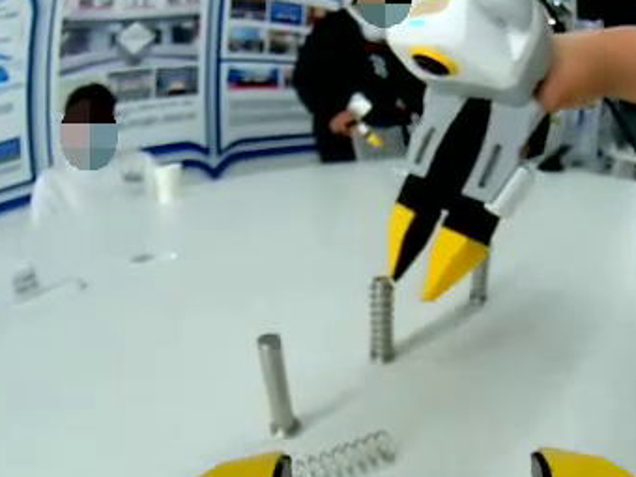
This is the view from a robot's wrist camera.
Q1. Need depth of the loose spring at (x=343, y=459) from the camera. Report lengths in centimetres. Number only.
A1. 17.2

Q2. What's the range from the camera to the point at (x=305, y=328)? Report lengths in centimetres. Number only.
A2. 30.5

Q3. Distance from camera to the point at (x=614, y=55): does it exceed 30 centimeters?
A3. No

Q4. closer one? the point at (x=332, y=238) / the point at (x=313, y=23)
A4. point at (x=332, y=238)

